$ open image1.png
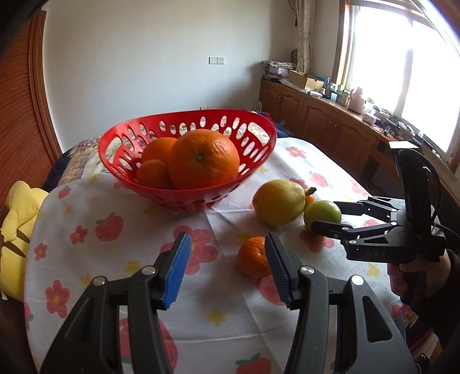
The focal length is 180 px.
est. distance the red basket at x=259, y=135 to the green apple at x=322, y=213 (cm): 16.8
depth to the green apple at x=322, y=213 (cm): 20.6
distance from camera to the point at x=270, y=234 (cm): 11.2
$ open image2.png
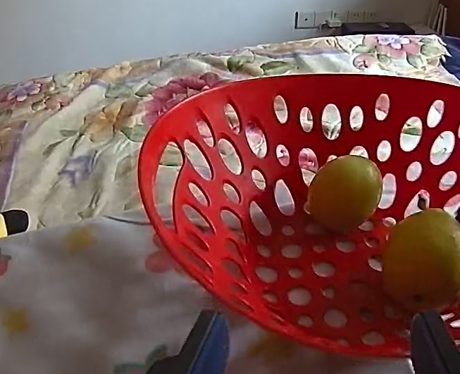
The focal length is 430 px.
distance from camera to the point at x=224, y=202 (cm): 28.1
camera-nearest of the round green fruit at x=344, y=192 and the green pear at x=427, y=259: green pear
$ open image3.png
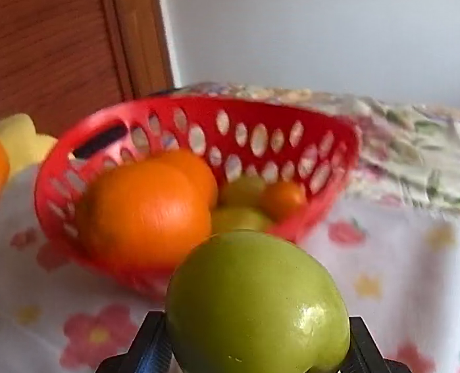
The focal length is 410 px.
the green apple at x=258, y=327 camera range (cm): 8.6
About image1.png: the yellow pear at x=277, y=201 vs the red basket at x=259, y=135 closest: yellow pear
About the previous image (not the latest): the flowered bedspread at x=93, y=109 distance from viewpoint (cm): 102.3
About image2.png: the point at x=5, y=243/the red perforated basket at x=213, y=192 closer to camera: red perforated basket at x=213, y=192
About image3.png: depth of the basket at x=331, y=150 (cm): 30.9
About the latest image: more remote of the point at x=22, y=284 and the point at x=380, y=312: point at x=22, y=284
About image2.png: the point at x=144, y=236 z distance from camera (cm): 32.1
